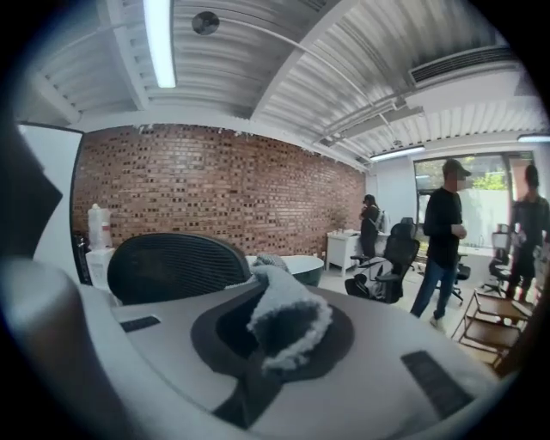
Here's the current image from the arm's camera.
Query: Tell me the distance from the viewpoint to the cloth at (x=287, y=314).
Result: ~0.2 feet
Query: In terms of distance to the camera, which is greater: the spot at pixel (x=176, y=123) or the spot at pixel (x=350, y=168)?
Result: the spot at pixel (x=350, y=168)
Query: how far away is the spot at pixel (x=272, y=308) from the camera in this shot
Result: ~0.2 feet
